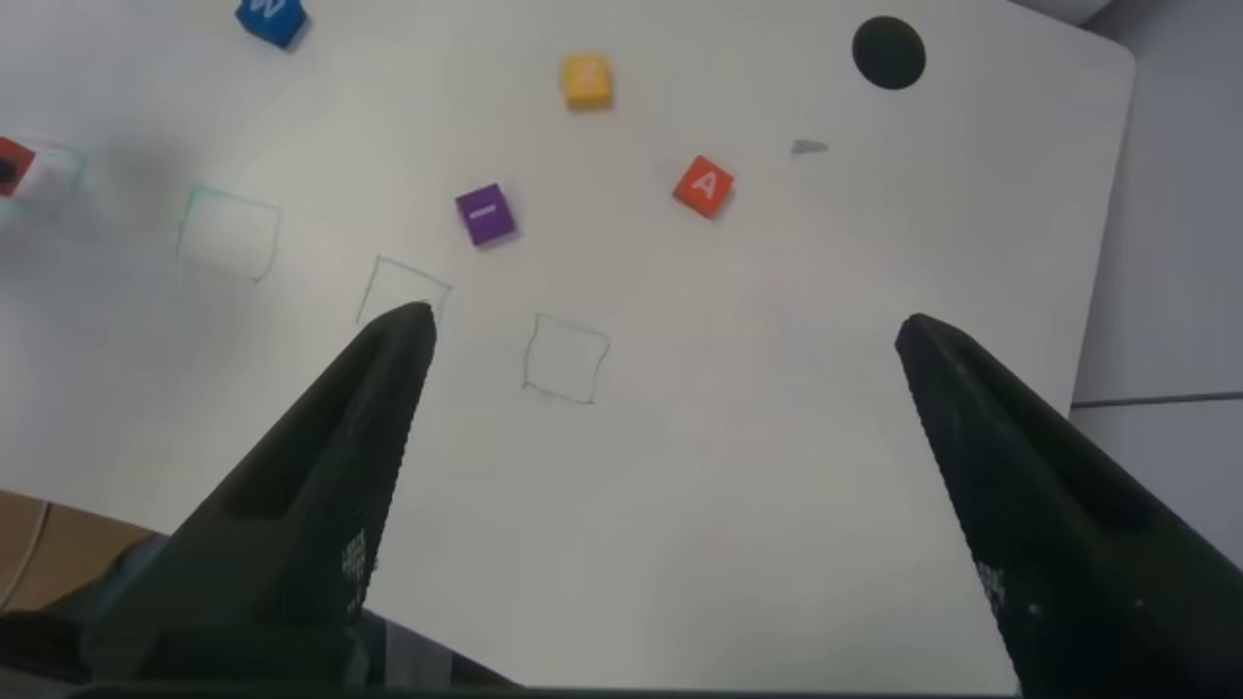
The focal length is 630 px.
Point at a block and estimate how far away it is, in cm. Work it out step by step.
Location: (702, 193)
Endpoints: (692, 206), (718, 167)
Apparent size = √((718 − 692)² + (206 − 167)²) = 47 px
Actual size ≈ 3.2 cm
Distance from the camera = focal length × actual size ÷ apparent size = 630 × 3.2 ÷ 47 = 42.9 cm
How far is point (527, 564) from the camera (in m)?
0.40
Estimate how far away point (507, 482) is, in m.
0.40
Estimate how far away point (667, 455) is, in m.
0.42
